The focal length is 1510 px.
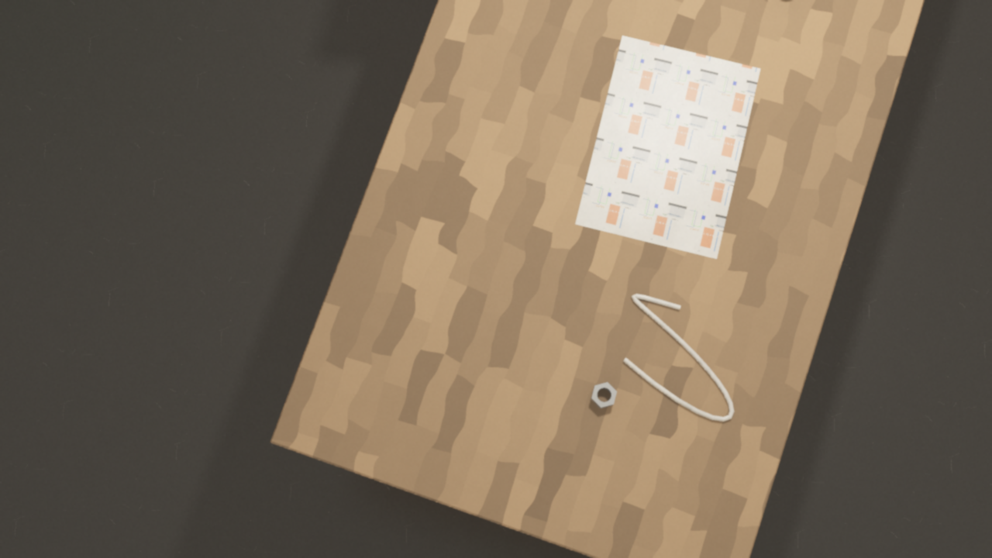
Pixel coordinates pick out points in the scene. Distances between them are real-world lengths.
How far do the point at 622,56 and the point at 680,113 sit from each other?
0.398ft

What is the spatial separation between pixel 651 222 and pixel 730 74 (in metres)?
0.256

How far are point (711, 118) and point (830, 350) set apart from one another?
758 millimetres

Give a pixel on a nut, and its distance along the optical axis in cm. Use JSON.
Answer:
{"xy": [607, 387], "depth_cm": 212.8}

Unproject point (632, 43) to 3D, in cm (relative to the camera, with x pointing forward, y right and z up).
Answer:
(224.6, 20.2, 34.9)

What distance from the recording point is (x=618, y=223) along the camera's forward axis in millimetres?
2192

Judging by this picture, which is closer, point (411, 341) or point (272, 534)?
point (411, 341)

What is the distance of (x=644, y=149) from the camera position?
2214mm

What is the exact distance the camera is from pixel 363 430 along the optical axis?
2.134 m

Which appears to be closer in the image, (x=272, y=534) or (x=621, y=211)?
(x=621, y=211)

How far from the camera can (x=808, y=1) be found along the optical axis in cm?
225.9

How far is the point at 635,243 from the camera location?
218.6 centimetres

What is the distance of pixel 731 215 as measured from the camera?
2.194 metres

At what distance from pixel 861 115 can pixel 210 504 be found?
1.352 m

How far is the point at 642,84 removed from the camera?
223.3cm

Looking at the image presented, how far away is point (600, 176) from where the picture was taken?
2206mm

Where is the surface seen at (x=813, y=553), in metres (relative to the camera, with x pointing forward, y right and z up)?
(2.737, 0.575, -0.498)
